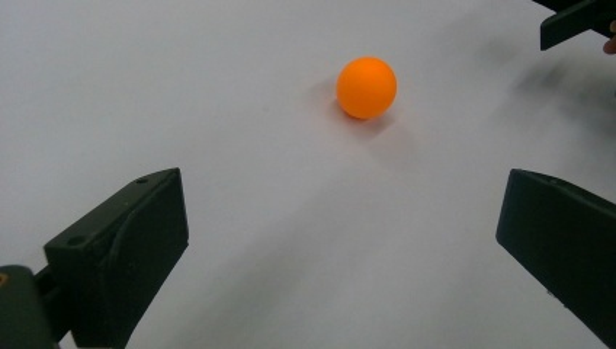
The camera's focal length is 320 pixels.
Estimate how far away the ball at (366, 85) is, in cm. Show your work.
True span ≈ 4.0 cm
Opposite edges: (366, 57), (366, 119)
Span in the image = 119 - 57 = 62 px
Distance = focal length · true span / span in the image = 320 · 4.0 / 62 = 20.6 cm
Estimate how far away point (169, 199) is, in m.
0.081
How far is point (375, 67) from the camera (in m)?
0.199
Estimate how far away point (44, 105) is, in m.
0.183
